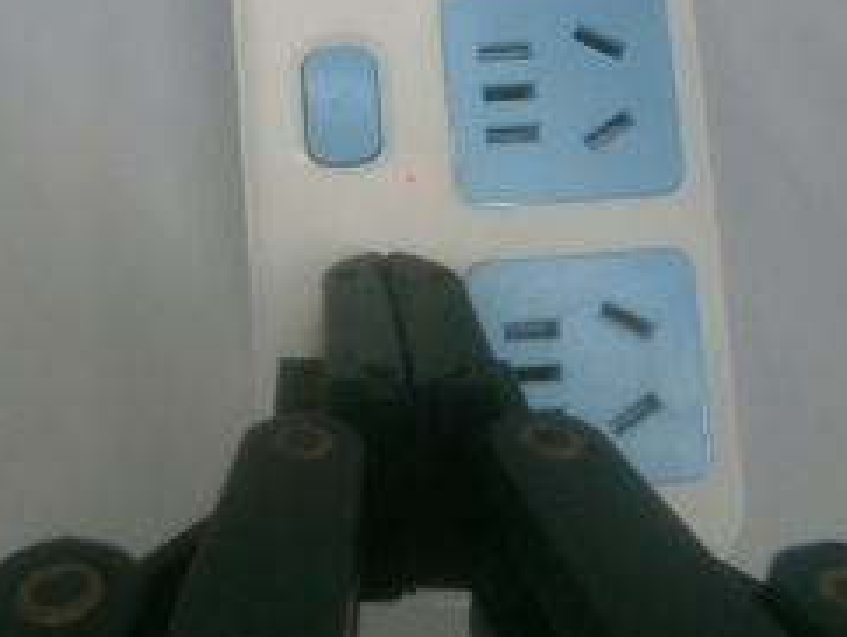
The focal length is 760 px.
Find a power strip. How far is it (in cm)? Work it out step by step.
Position in the image: (474, 134)
Edge pixels: (251, 214), (709, 184)
Span in pixels = √((709 − 251)² + (214 − 184)²) = 459 px
Actual span ≈ 6.9 cm
Depth = focal length × actual span / span in pixels = 760 × 6.9 / 459 = 11.4 cm
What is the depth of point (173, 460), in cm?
14.1
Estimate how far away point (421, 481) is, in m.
0.079
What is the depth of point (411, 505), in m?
0.079
